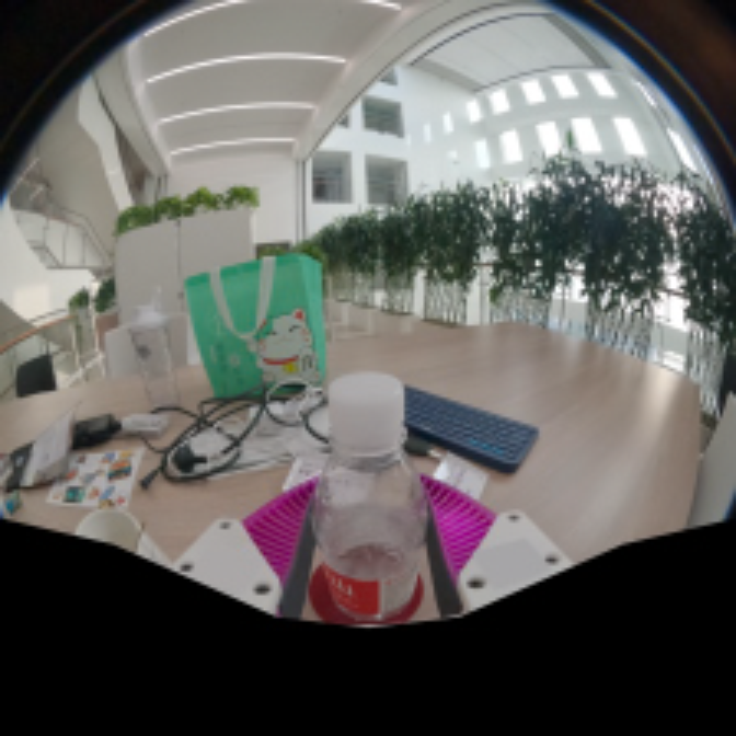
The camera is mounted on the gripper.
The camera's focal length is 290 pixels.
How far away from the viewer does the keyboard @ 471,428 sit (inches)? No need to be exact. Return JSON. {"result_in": 14}
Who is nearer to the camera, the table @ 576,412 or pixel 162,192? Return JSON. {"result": "table @ 576,412"}
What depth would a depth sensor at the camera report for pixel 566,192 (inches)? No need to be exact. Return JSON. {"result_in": 53}
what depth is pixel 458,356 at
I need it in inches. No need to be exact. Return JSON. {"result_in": 30}
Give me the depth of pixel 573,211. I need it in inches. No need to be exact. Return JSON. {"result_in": 54}
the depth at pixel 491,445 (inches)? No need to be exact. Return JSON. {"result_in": 13}
